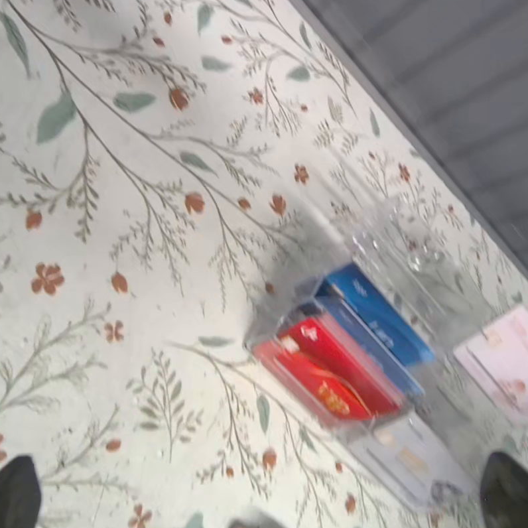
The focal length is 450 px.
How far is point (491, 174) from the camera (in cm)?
53.1
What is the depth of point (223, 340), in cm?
29.5
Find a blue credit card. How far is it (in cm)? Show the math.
Location: (347, 283)
Opposite edges: (329, 274), (435, 358)
Size in the image = √((435 − 329)² + (358 − 274)²) = 135 px
True size ≈ 9.0 cm
Distance = focal length × true size ÷ size in the image = 450 × 9.0 ÷ 135 = 30.0 cm
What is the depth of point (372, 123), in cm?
45.6
